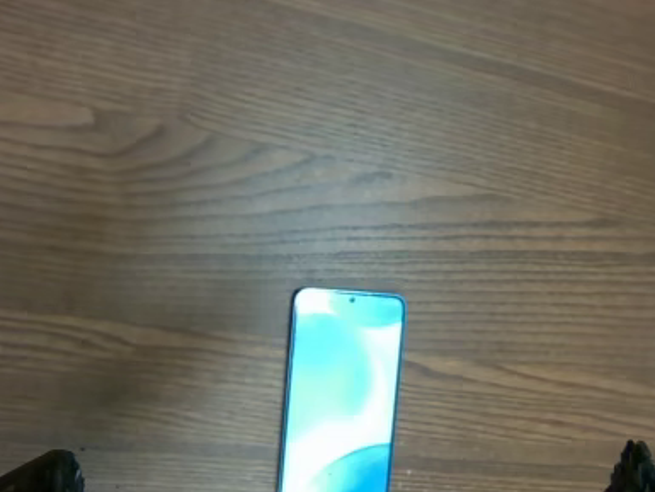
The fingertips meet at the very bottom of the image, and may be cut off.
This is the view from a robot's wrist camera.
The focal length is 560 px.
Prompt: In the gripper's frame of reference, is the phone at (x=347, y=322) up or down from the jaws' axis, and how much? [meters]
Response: down: 0.109

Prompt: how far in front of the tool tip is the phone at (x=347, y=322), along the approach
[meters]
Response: 0.245

